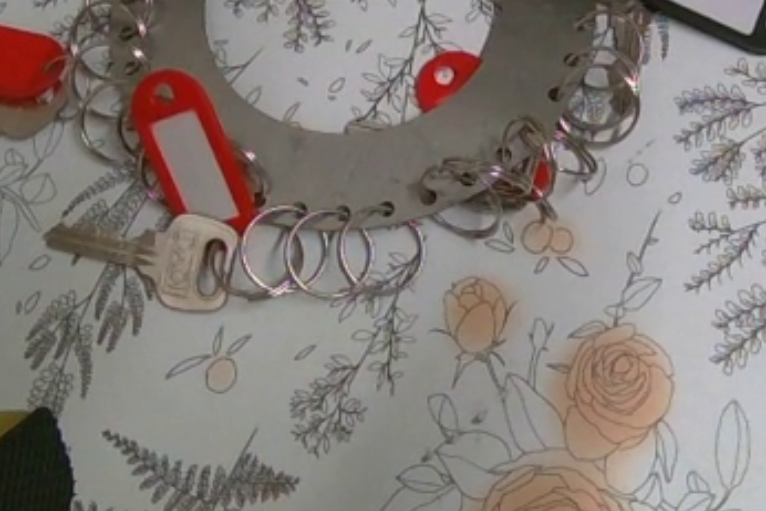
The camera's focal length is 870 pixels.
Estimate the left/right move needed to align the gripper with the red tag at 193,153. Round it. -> 0.08 m left, more or less.
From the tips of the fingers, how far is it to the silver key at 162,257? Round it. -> Close to 0.16 m.
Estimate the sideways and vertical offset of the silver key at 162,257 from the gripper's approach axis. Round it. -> Move 0.08 m left and 0.06 m down.
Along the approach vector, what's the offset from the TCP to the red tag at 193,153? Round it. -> 0.13 m ahead.
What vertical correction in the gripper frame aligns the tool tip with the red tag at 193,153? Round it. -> Go 0.03 m down.
